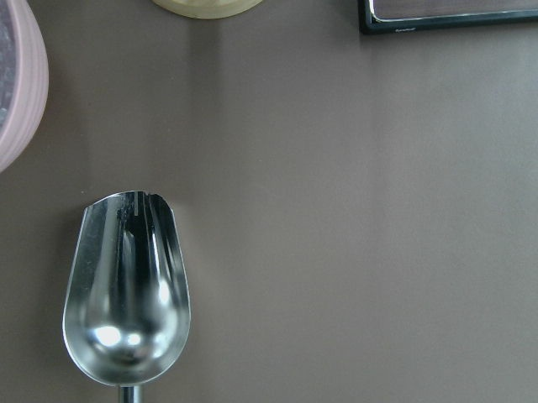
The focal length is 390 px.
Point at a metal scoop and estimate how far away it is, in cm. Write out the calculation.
Position in the image: (128, 308)
Opposite edges: (115, 384), (148, 194)
Span in pixels = sqrt((148 - 115)^2 + (384 - 194)^2) = 193 px
True span: about 14.6 cm
Distance = focal length * true span / span in pixels = 390 * 14.6 / 193 = 29.5 cm
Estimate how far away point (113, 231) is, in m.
0.307
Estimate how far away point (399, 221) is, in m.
0.333
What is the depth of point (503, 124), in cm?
32.8
